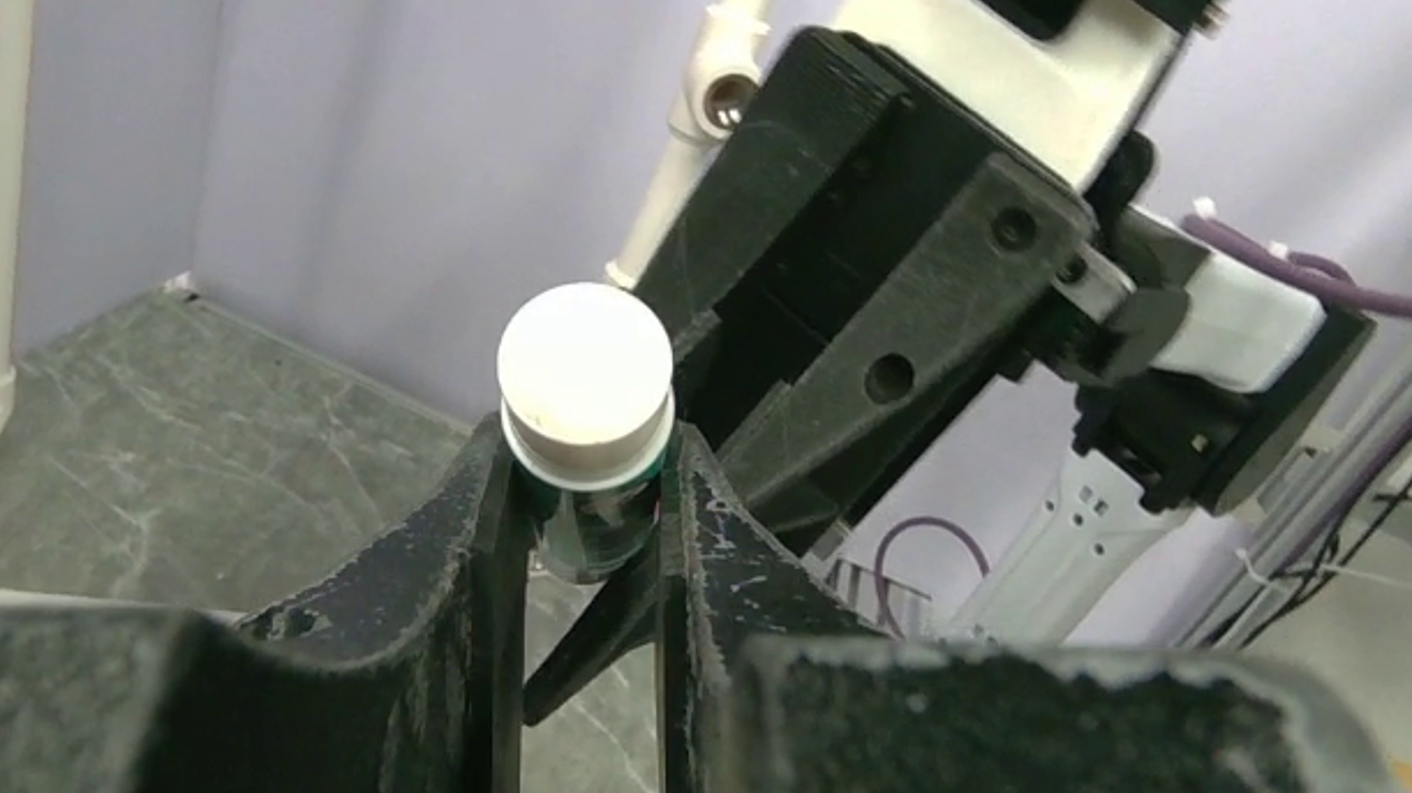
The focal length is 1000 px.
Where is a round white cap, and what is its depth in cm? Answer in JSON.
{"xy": [583, 350], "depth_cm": 10.1}
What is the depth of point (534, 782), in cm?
6.2
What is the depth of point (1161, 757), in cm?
3.1
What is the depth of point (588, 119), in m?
0.844
